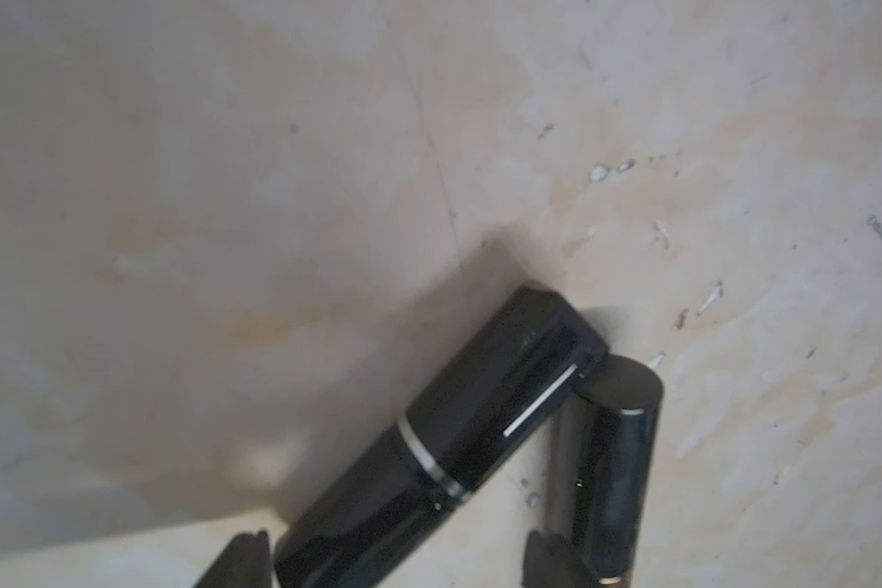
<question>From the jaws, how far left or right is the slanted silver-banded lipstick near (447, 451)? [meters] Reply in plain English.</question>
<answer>To line the gripper up with the slanted silver-banded lipstick near (447, 451), it needs to move 0.012 m to the right.</answer>
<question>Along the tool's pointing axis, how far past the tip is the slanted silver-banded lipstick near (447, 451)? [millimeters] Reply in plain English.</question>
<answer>Projected onto the approach axis, the distance from the fingertips to the slanted silver-banded lipstick near (447, 451) comes to 6 mm.</answer>
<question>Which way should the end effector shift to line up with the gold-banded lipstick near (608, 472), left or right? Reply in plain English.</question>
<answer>To line up with the gold-banded lipstick near (608, 472), the gripper must shift right.</answer>
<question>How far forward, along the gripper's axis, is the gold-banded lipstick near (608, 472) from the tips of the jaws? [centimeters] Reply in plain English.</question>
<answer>The forward offset of the gold-banded lipstick near (608, 472) from the gripper's fingertips along the gripper's pointing direction is 1.3 cm.</answer>
